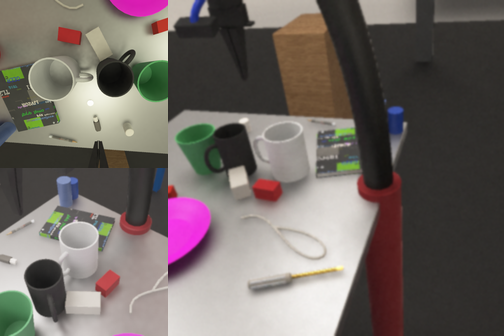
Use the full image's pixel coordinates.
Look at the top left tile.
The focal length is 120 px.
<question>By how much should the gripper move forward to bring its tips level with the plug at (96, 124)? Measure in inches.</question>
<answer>Estimated 7.3 inches.</answer>
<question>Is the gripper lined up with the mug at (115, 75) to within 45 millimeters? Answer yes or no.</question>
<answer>No.</answer>
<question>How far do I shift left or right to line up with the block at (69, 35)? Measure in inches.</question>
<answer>Just about 2.7 inches to the left.</answer>
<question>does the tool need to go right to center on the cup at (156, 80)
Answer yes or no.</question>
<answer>Yes.</answer>
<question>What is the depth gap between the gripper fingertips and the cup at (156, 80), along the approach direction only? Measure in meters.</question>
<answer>Roughly 0.169 meters ahead of the tips.</answer>
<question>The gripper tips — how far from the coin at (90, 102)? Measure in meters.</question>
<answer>The coin at (90, 102) is 0.198 meters away.</answer>
